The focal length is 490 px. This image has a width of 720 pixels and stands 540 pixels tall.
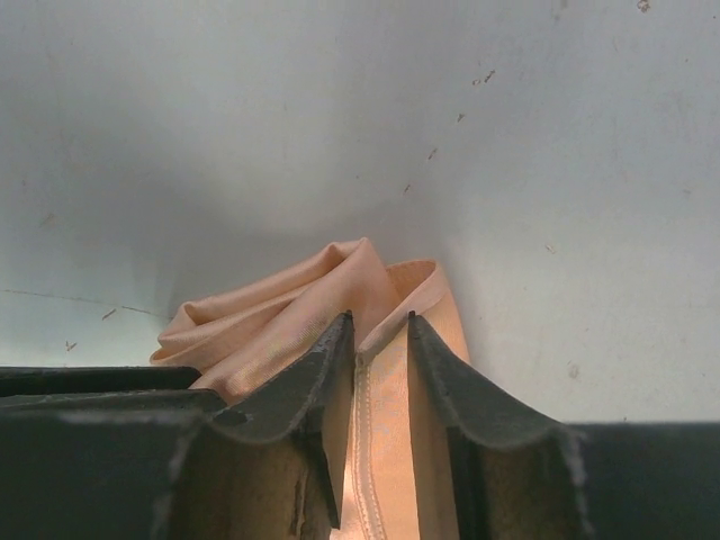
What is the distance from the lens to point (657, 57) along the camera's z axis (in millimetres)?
161

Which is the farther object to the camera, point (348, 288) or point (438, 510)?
point (348, 288)

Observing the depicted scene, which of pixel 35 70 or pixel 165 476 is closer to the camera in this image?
pixel 165 476

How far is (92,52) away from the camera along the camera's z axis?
0.155 m

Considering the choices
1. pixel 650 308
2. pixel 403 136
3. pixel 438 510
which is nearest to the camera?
pixel 438 510

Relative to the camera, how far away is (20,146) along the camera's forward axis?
161 millimetres

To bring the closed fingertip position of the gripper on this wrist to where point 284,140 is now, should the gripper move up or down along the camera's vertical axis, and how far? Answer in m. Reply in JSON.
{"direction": "up", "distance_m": 0.060}

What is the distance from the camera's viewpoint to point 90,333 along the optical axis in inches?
7.03

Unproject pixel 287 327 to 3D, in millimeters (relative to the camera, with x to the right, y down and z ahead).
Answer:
(-22, 18, 148)

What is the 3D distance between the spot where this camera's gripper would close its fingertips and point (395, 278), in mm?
28

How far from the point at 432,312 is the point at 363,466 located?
64 mm

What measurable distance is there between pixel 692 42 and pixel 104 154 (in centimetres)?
20.3

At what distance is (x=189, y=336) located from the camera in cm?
16.0

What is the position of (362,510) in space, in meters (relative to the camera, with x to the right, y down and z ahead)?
(0.001, 0.093, 0.187)

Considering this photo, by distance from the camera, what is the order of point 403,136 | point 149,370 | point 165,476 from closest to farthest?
point 165,476
point 149,370
point 403,136

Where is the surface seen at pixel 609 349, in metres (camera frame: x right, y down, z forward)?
(0.100, 0.032, 0.189)

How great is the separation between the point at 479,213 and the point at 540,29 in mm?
64

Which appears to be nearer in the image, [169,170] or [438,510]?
[438,510]

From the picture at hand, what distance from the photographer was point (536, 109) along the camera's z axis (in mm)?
164

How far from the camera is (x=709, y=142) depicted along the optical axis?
0.556 feet

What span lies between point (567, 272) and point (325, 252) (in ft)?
0.300

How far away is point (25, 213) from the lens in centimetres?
16.7

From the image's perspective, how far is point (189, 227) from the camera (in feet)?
0.558

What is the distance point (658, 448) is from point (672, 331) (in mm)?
191

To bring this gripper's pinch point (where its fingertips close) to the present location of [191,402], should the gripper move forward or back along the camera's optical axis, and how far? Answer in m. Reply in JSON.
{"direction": "back", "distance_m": 0.021}

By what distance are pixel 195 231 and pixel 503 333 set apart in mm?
120

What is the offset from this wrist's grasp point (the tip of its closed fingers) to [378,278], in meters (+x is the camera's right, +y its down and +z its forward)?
(0.000, -0.014, 0.013)
